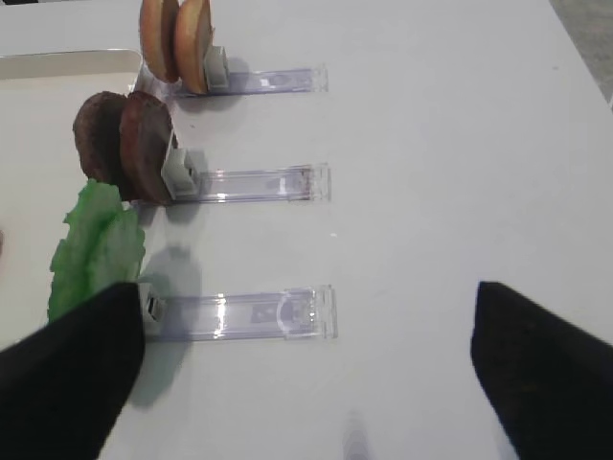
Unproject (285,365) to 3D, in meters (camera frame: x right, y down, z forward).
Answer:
(-0.016, 0.104, 0.325)

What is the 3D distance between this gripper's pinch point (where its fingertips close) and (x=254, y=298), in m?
0.241

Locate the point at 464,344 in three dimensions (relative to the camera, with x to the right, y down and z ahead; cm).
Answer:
(10.7, 9.0, 32.6)

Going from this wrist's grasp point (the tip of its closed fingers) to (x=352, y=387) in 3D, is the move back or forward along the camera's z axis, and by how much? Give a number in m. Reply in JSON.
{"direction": "forward", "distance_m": 0.191}

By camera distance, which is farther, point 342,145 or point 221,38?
point 221,38

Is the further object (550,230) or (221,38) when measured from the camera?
(221,38)

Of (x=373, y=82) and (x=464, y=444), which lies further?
(x=373, y=82)

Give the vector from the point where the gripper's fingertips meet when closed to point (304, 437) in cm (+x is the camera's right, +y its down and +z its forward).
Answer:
(-0.3, 11.5, 17.5)

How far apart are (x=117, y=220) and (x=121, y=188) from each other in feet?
0.260

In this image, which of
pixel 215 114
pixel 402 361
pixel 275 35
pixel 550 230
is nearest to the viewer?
pixel 402 361

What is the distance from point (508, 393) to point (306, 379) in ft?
0.756

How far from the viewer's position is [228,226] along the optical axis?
400 mm

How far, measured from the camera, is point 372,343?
0.330 meters

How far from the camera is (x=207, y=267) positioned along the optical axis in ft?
1.236

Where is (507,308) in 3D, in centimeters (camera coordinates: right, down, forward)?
(4.3, 2.0, 10.3)

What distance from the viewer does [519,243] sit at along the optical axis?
0.370m

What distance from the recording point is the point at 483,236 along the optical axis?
0.377 meters

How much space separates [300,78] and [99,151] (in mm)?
239

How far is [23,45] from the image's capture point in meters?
0.583

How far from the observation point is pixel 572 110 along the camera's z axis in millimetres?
451

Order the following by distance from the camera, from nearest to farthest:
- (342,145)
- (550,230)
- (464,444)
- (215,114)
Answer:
(464,444) → (550,230) → (342,145) → (215,114)

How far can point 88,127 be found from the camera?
1.158 feet

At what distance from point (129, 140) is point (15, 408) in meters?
0.299

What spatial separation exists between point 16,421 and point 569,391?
0.297 feet

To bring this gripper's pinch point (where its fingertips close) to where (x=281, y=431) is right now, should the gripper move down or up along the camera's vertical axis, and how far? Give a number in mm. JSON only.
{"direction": "down", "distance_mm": 113}

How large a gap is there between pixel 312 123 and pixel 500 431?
12.21 inches

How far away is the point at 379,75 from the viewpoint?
1.662 ft
